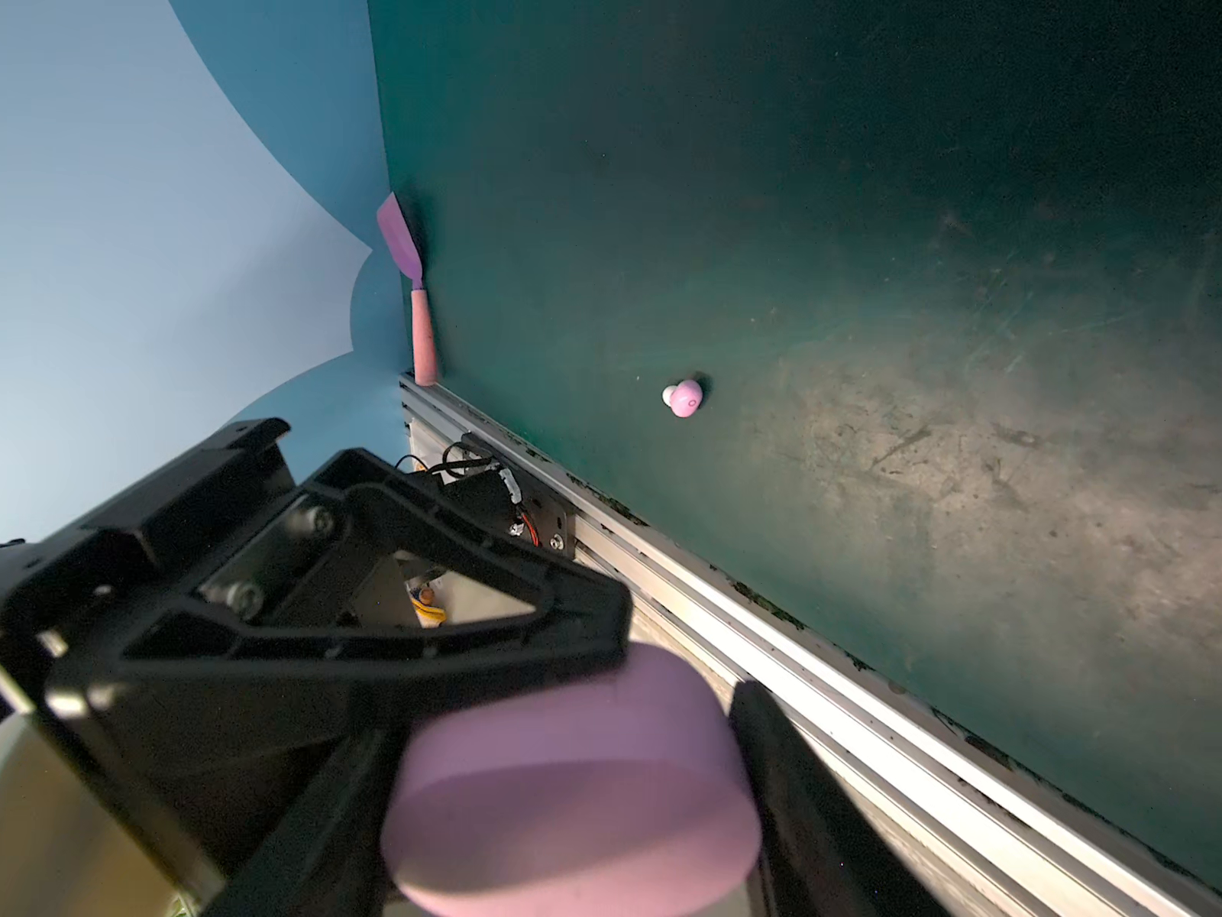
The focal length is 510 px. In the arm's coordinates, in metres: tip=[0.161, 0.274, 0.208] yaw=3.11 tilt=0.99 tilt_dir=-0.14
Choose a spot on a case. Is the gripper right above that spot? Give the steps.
Case: pixel (573, 792)
Spot straight below the gripper: (970, 444)
Gap right in the image ≈ 0.021 m, after correcting for the viewing angle (in raw pixels, the point is left of the landing spot)
Gap up in the image ≈ 0.011 m, after correcting for the viewing angle (in raw pixels, the point is below the landing spot)
Image right, in the arm's axes = (cos(yaw), sin(yaw)) = (cos(3.11), sin(3.11)) = (-1.000, 0.032)
Image up, in the arm's axes = (-sin(yaw), cos(yaw)) = (-0.032, -1.000)
Move = gap right * image right + gap up * image up = 0.021 * (-1.000, 0.032) + 0.011 * (-0.032, -1.000) = (-0.021, -0.010) m
Target = tip + move = (0.161, 0.274) + (-0.021, -0.010) = (0.140, 0.264) m
Length of the move = sqrt((-0.021)^2 + (-0.010)^2) = 0.023 m
Lined up (within 0.02 m)? 0.023 >= 0.02, so no
